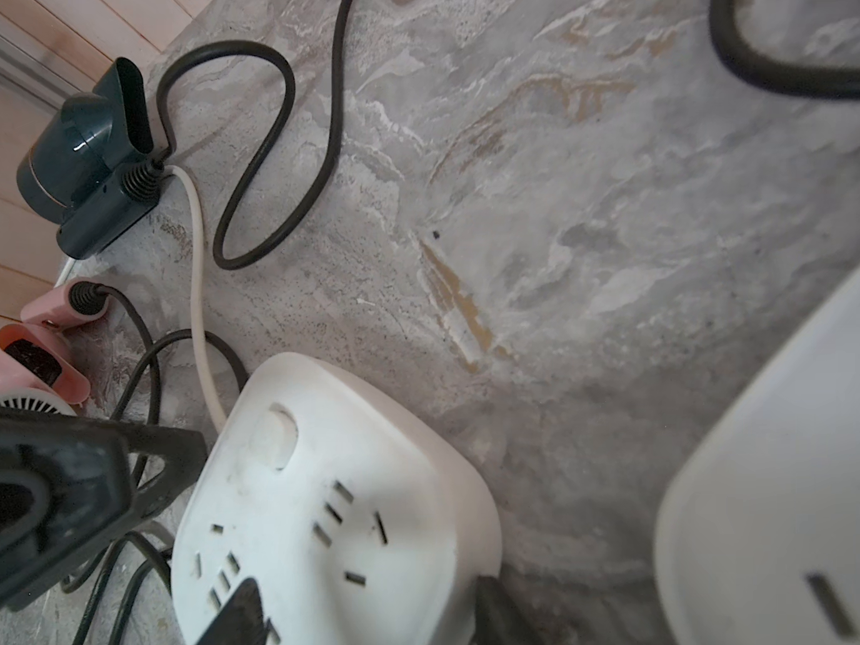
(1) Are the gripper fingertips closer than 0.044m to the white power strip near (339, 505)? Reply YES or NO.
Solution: YES
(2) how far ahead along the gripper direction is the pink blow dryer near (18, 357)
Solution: 20.4cm
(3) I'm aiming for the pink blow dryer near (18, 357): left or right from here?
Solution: Left
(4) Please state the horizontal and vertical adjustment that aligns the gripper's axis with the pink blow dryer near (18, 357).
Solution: 25.3cm left and 4.2cm down
